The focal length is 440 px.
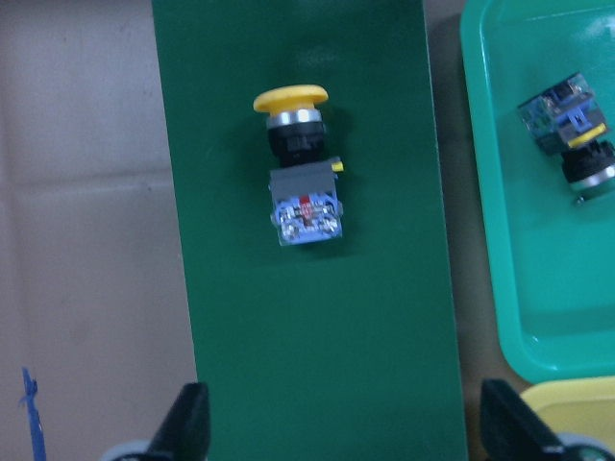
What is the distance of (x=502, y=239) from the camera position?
281 mm

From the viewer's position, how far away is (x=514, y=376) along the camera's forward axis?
0.311m

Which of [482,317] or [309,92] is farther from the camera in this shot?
[482,317]

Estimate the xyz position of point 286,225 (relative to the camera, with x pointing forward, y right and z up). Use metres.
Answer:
(0.222, -0.013, 0.001)

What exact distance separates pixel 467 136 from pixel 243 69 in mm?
159

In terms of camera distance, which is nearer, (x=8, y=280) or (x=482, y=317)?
(x=482, y=317)

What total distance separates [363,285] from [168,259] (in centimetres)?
15.7

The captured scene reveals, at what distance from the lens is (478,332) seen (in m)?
0.312

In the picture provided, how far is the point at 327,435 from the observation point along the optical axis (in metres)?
0.250

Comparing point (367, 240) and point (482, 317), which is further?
point (482, 317)

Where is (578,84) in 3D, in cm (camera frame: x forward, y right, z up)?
(26.6, 15.9, 8.7)

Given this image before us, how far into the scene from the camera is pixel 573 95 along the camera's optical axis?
26.6 centimetres

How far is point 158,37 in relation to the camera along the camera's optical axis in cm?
24.6

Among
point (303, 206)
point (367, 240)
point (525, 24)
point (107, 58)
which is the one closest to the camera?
point (303, 206)

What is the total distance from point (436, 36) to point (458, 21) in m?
0.018

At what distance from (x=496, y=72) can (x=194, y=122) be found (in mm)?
203

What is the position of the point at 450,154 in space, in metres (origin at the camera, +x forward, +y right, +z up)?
(0.308, 0.095, 0.051)

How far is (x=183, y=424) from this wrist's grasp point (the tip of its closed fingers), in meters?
0.062

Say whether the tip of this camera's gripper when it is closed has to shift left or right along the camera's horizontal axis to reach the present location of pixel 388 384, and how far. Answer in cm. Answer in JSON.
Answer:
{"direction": "right", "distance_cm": 3.1}

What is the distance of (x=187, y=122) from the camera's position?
247 millimetres

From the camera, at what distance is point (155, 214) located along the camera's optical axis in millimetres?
326

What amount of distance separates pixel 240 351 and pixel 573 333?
227mm

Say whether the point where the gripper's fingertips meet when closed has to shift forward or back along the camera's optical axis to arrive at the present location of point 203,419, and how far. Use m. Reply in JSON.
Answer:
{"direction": "back", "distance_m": 0.023}

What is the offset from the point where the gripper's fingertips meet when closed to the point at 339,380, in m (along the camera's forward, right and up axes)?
(0.089, 0.004, -0.026)

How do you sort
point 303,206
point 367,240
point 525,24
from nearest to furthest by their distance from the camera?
point 303,206 → point 367,240 → point 525,24

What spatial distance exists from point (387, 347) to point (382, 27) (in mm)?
174

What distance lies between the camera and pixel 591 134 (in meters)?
0.263
